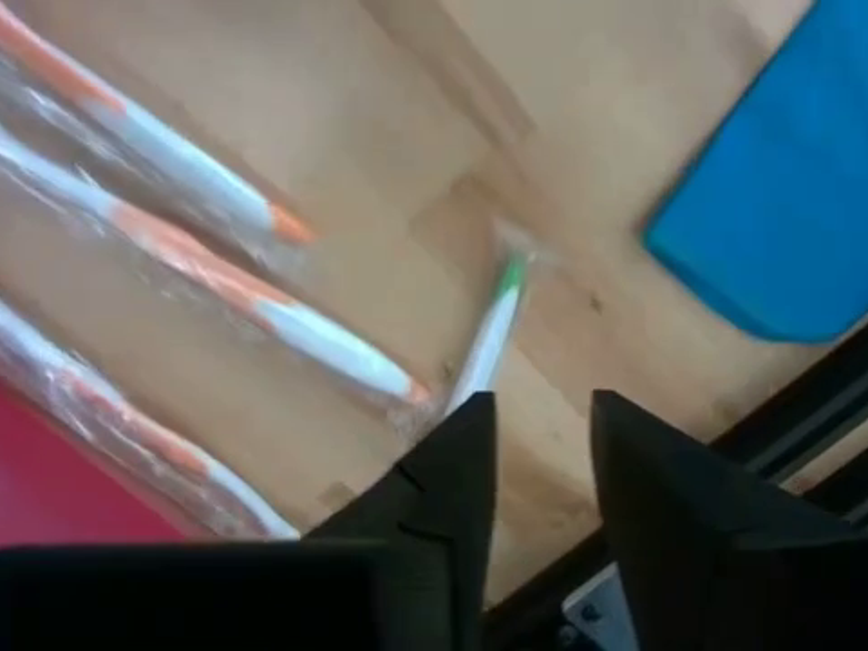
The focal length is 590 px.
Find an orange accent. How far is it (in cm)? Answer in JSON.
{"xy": [170, 245], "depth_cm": 18.7}
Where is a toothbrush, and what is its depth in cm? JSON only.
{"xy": [308, 331], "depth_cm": 20.1}
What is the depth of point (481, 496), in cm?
8.1
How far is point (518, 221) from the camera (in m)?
0.201
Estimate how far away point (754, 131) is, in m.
0.197
